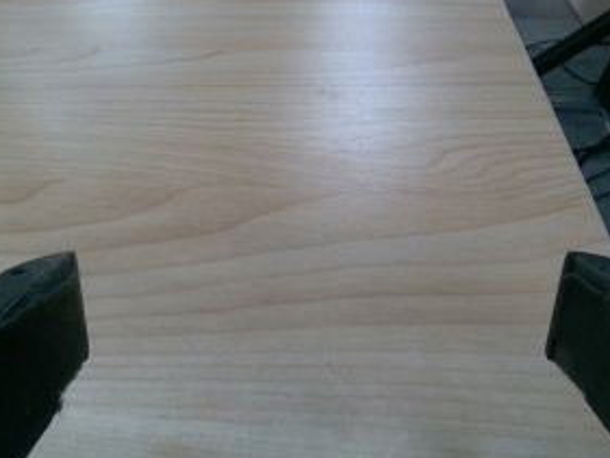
Can you tell if the surface at (500, 300) is more than 0.08 m away from the camera? Reply YES or NO.
Answer:
YES
how far away is the surface at (311, 37) from the camera in this shot
Answer:
0.247 m
Along the camera's viewing axis, how much farther is the surface at (526, 244) than the surface at (18, 315)?
Answer:
0.094 m
What's the range from the camera to the surface at (367, 315)?
Answer:
0.141 m
Can you measure the surface at (367, 315) to the surface at (526, 244)?
Answer:
0.061 m
Which one is less deep in the scene, the surface at (459, 207) or the surface at (144, 11)?
Answer:
the surface at (459, 207)
